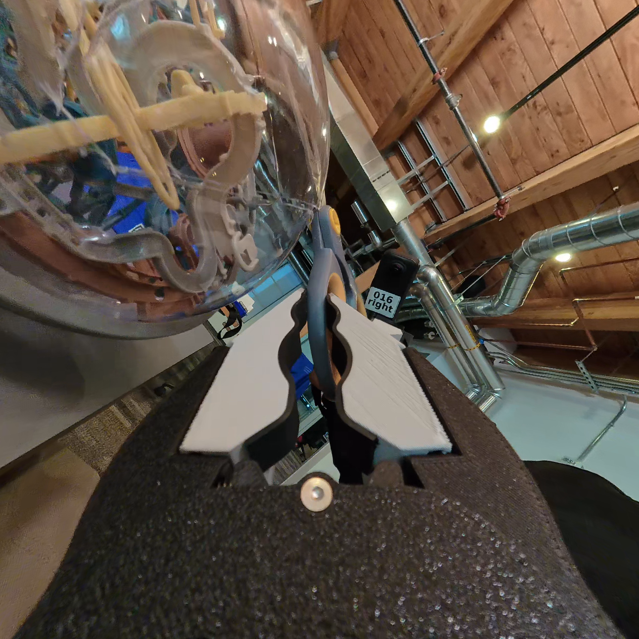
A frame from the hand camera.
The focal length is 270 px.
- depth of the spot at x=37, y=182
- ~0.073 meters
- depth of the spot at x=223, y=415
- ~0.071 meters
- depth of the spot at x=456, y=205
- ~3.140 meters
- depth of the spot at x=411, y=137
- ~3.101 meters
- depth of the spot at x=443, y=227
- ~3.045 meters
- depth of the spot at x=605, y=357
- ~2.724 meters
